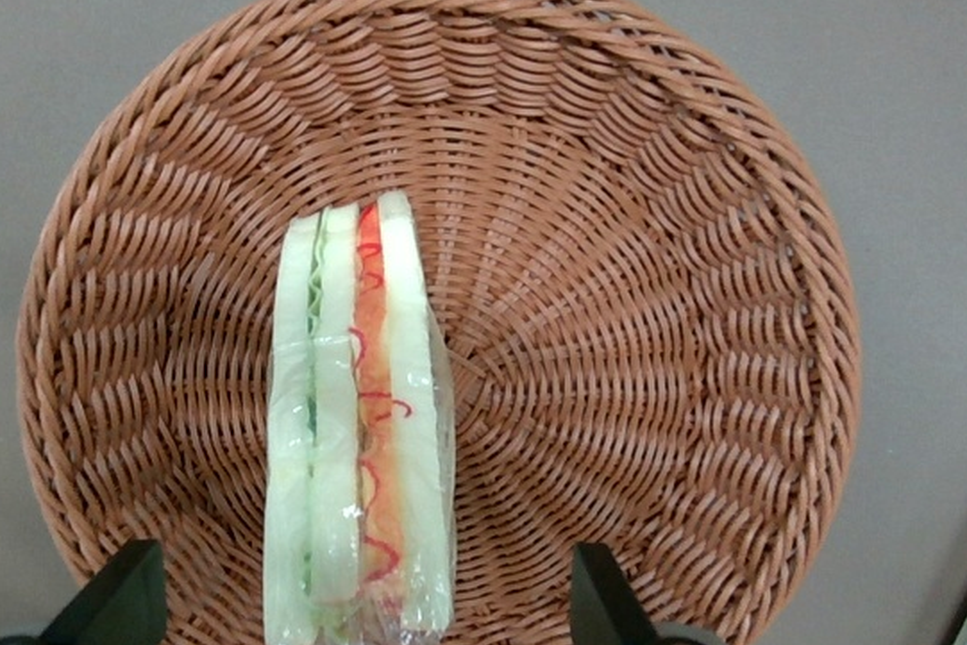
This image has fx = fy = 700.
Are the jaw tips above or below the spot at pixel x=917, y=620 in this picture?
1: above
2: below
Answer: 1
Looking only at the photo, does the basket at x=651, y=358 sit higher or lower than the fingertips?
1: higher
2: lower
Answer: 1
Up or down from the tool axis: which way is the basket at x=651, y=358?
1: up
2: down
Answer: 1
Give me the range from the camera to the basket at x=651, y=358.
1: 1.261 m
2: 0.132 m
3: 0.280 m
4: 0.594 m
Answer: 3
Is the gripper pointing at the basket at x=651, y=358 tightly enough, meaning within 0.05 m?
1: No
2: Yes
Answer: 1
